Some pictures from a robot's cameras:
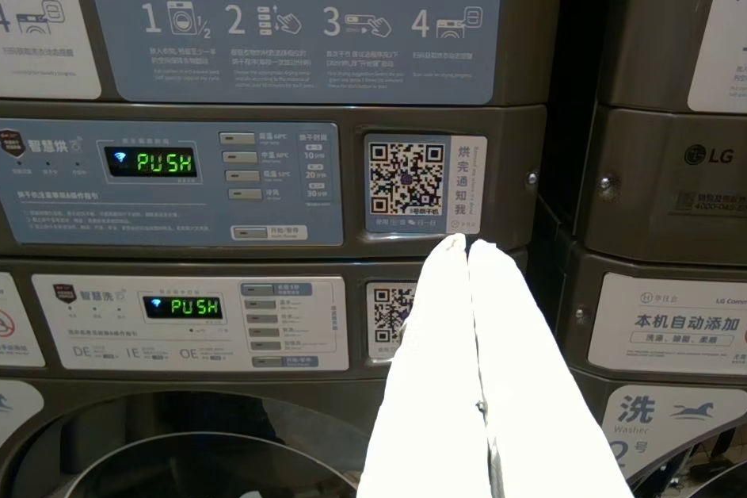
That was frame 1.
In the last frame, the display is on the left.
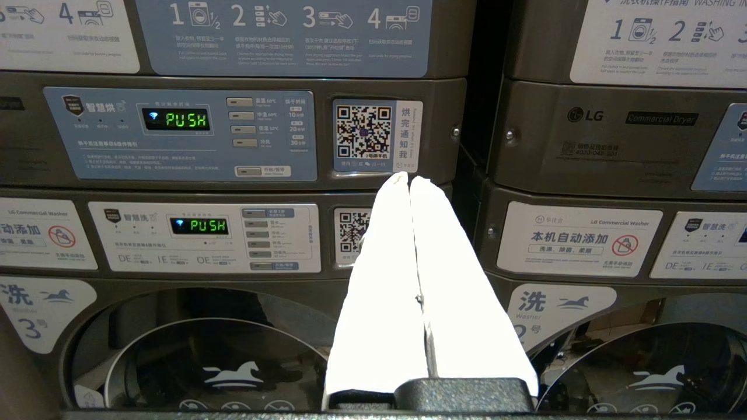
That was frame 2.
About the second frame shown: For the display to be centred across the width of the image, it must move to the right.
